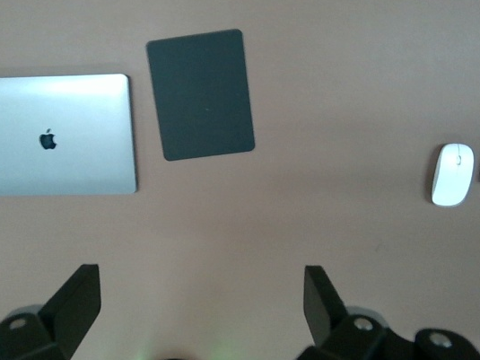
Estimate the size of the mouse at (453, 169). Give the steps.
Real size ≈ 11.2 cm
Edge pixels: (447, 205), (459, 143)
Apparent size = √((459 - 447)² + (205 - 143)²) = 63 px
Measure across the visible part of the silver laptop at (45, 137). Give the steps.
Real size ≈ 21.0 cm
Edge pixels: (43, 76), (47, 194)
Apparent size = √((47 - 43)² + (194 - 76)²) = 118 px
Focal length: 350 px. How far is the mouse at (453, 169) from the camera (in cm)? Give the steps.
Distance from the camera = focal length · real size / apparent size = 350 · 11.2 / 63 = 62.2 cm
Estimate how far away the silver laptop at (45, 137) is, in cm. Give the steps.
Distance from the camera = focal length · real size / apparent size = 350 · 21.0 / 118 = 62.3 cm
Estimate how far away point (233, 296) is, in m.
0.674
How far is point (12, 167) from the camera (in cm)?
62.4
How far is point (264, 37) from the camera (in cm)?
57.8
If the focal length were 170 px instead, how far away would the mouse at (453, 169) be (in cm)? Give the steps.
Distance from the camera = focal length · real size / apparent size = 170 · 11.2 / 63 = 30.2 cm
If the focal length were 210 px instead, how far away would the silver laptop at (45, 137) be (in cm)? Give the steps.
Distance from the camera = focal length · real size / apparent size = 210 · 21.0 / 118 = 37.4 cm
